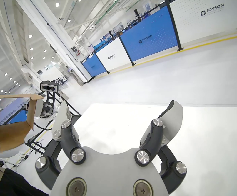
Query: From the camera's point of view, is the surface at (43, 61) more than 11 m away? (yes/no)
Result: no
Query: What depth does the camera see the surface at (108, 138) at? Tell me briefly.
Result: Roughly 0.49 m.
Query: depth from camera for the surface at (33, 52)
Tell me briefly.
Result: Looks like 4.18 m.
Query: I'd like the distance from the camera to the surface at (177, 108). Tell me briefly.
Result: Looks like 0.08 m.
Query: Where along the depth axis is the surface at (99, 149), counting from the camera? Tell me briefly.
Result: It's about 0.47 m away.
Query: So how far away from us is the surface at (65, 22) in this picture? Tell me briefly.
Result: Somewhere near 4.04 m.
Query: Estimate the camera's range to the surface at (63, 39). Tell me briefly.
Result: The surface at (63, 39) sits about 3.14 m away.
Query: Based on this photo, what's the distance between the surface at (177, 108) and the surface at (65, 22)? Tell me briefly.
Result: It's about 5.71 m.
